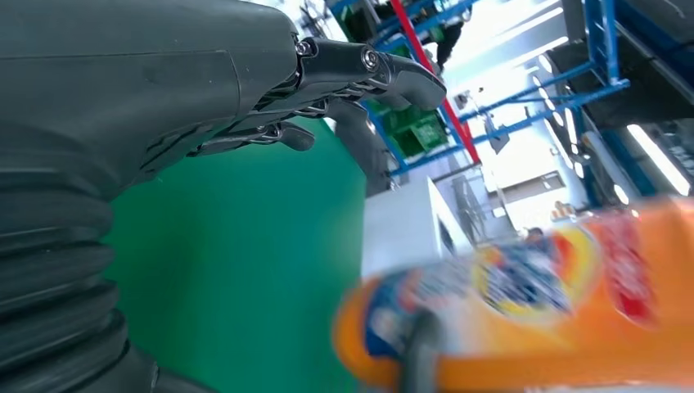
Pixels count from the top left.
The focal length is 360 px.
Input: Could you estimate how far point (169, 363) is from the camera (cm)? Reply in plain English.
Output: The camera's distance to point (169, 363) comes out to 36.5 centimeters.
